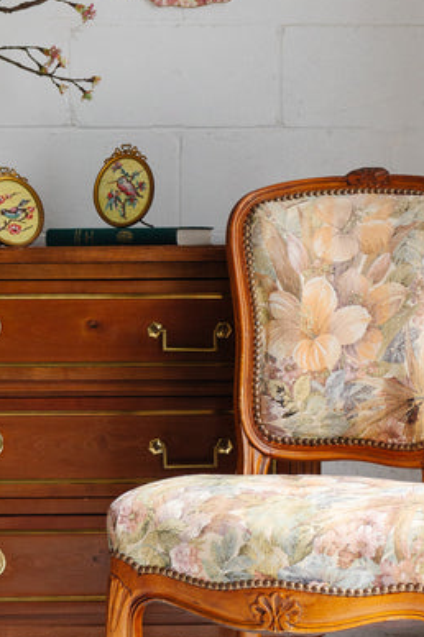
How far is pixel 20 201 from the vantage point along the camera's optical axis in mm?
2509

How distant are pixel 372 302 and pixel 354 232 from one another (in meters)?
0.14

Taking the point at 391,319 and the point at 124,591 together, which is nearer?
the point at 124,591

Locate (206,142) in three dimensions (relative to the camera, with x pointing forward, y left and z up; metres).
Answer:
(2.85, 0.01, 0.42)

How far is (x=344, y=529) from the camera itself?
169cm

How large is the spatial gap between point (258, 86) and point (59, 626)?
1.34m

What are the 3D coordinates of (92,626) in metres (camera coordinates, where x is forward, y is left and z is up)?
(2.28, 0.23, -0.59)

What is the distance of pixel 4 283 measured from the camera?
2.25 meters

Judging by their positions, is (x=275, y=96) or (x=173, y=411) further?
(x=275, y=96)

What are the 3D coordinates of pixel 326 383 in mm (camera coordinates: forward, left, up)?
(2183, -208, -119)

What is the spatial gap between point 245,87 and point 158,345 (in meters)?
0.84

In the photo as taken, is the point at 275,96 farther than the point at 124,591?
Yes

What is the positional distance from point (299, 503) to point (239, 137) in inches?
50.8

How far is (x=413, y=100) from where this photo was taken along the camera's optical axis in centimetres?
287

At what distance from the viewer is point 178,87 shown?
2.84 metres

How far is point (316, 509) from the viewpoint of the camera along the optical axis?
1745 millimetres

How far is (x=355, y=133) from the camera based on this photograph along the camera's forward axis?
2.87m

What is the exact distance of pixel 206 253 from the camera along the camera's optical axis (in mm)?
2282

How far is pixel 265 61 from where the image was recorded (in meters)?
2.85

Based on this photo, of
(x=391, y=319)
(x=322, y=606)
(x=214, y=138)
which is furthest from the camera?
(x=214, y=138)

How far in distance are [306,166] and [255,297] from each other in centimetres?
75

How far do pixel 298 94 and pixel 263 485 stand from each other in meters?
1.24

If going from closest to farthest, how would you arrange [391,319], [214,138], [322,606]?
[322,606] → [391,319] → [214,138]
